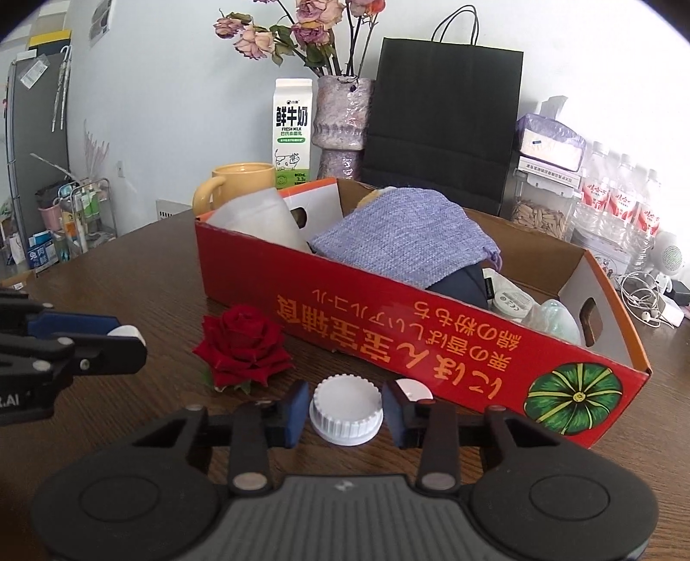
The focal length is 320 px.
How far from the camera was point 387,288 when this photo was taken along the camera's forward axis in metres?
0.17

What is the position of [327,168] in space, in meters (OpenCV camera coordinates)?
(-0.037, -0.280, 0.584)

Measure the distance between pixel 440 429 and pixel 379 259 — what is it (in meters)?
0.14

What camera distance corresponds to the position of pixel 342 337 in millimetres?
203

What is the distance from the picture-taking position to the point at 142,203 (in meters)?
1.18

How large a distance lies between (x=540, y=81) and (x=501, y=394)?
581 mm

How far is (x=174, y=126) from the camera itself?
34.70 inches

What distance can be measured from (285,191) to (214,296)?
13.4 cm

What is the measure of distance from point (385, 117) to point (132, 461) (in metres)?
0.58

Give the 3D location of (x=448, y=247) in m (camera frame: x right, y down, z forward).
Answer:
(0.073, -0.046, 0.217)

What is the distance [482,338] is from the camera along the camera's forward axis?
0.15m

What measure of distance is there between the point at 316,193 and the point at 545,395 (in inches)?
12.41

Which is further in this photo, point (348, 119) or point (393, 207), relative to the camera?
point (348, 119)

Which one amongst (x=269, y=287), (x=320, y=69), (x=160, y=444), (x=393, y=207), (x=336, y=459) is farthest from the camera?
(x=320, y=69)

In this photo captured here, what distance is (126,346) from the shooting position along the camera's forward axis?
12.9 centimetres

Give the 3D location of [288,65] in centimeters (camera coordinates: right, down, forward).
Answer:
(-14.1, -60.1, 60.7)

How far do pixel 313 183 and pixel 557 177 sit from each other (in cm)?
34.1

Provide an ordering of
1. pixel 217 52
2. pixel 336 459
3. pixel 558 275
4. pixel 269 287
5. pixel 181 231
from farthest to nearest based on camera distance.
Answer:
pixel 217 52 → pixel 181 231 → pixel 558 275 → pixel 269 287 → pixel 336 459

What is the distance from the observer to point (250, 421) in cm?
8.2

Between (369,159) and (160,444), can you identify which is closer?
(160,444)

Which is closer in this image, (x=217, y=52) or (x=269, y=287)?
(x=269, y=287)

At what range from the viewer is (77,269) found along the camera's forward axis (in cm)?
29.7

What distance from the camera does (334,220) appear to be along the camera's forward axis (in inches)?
15.75
